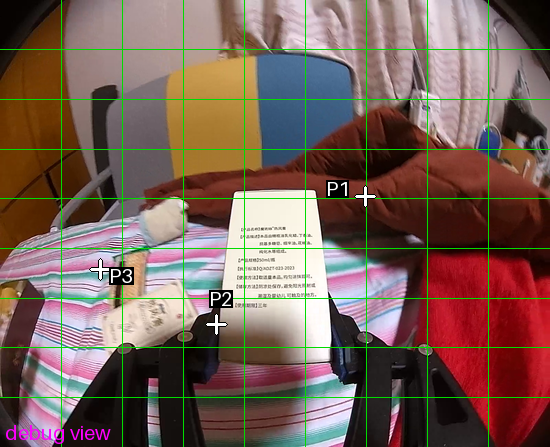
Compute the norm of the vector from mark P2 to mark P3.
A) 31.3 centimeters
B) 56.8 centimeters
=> A
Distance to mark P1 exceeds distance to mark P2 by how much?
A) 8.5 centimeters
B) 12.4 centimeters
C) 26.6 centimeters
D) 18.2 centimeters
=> B
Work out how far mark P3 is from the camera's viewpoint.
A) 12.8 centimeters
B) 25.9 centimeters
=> B
